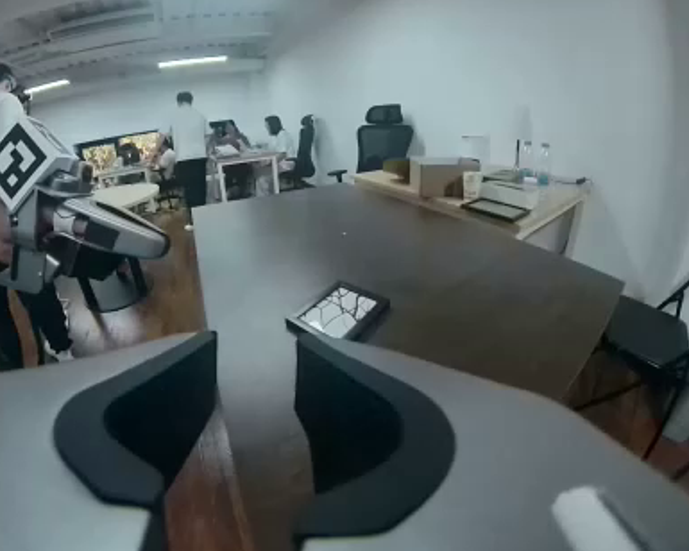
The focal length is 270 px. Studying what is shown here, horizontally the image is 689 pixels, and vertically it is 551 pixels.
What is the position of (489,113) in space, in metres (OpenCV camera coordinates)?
(0.934, -0.907, 1.450)

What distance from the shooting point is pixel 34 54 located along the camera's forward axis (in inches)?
46.37

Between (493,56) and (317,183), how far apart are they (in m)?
2.577

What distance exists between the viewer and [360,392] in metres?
0.084

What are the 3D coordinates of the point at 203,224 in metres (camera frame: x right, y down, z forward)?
(-0.462, -0.159, 0.800)

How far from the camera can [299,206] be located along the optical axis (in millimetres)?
974

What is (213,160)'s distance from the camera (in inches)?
98.57

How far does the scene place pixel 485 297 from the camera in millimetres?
506

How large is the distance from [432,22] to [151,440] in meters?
2.290

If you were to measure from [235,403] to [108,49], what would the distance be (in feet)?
15.348

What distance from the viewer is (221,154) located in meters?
2.524

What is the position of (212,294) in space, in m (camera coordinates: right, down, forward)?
(-0.251, 0.044, 0.487)

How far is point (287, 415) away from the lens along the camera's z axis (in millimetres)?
305

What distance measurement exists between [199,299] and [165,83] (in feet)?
14.520

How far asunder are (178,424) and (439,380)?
3.55 inches

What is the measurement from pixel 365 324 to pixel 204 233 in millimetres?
574

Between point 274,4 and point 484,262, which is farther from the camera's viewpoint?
point 274,4

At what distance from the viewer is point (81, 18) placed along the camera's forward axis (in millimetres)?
1193

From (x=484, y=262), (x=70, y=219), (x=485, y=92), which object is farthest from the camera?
(x=485, y=92)

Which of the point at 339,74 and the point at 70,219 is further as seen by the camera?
the point at 339,74

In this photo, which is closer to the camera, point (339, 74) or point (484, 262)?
point (484, 262)

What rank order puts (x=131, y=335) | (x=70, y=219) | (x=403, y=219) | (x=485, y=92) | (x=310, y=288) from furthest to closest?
(x=485, y=92), (x=131, y=335), (x=403, y=219), (x=310, y=288), (x=70, y=219)

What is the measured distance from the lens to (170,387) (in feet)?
0.258
